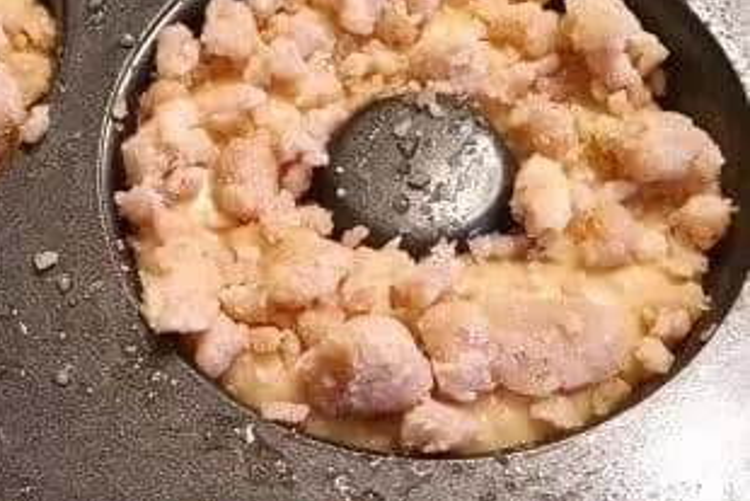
> How far back from the lens is the crumb topping ring at (427, 303)?
[A] 49.4 cm
[B] 29.6 cm
[C] 82.2 cm
[B] 29.6 cm
> Depth estimate for the point at (487, 78), please.
[A] 60.0 cm
[B] 114.1 cm
[C] 16.6 cm
[D] 31.6 cm
[D] 31.6 cm
> What's the distance from my viewpoint to the point at (468, 194)?
[A] 30.8 cm
[B] 67.3 cm
[A] 30.8 cm
> How far is the point at (676, 441) from me, looking through this camera?
[A] 28.7 cm
[B] 54.4 cm
[C] 196.3 cm
[D] 103.4 cm
[A] 28.7 cm
> For this image, determine the depth of the point at (136, 235).
[A] 61.9 cm
[B] 30.8 cm
[B] 30.8 cm
> what's the real distance the crumb topping ring at (427, 303) to the point at (136, 235)
[A] 8.0 cm
[B] 3.7 cm
[C] 5.4 cm
[B] 3.7 cm
